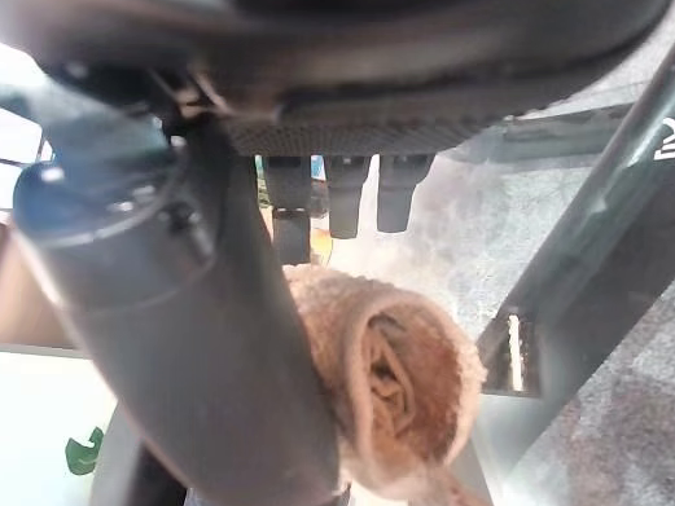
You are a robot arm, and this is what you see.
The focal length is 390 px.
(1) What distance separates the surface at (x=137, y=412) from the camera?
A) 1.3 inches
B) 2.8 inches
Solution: B) 2.8 inches
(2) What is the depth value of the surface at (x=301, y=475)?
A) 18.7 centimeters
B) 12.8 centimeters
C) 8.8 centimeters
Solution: C) 8.8 centimeters
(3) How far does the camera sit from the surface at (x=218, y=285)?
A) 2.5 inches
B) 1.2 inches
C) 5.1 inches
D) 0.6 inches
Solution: A) 2.5 inches
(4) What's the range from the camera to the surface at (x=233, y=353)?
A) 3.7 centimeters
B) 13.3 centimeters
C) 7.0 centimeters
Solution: C) 7.0 centimeters
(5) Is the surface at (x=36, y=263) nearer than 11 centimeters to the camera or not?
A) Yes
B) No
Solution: A) Yes
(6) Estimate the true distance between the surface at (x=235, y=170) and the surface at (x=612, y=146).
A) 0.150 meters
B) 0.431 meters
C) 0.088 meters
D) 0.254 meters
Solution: D) 0.254 meters
